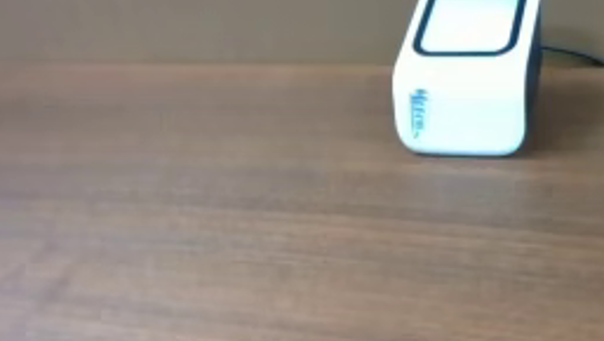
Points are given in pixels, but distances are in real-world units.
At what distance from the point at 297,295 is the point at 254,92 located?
0.302 m

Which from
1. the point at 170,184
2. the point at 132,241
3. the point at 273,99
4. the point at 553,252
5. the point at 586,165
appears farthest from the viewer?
the point at 273,99

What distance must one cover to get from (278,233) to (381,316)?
0.361 ft

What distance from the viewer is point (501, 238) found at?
0.423 m

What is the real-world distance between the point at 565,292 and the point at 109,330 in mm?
238

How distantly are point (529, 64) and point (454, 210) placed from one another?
0.115m

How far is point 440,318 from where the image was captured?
1.229 feet

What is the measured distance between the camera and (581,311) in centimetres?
35.5

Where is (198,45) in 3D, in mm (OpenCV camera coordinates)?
(-94, -121, 773)

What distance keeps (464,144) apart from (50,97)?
433mm

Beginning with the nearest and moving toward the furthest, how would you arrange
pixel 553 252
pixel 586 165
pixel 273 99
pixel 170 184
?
pixel 553 252 → pixel 586 165 → pixel 170 184 → pixel 273 99

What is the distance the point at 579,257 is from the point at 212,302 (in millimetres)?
199

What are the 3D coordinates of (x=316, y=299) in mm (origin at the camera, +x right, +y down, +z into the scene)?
(9, 68, 411)

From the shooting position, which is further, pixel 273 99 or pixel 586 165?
pixel 273 99

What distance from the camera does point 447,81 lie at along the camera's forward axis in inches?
19.41

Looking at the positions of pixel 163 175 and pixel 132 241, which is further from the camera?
pixel 163 175

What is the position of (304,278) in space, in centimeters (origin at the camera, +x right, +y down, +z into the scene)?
(0.3, 5.9, 43.1)

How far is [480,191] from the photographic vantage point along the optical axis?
1.544 feet

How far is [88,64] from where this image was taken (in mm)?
848

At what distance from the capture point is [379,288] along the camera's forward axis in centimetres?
40.9

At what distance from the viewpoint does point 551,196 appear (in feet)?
1.468

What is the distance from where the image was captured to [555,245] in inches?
15.92

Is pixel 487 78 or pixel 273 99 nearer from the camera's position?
pixel 487 78
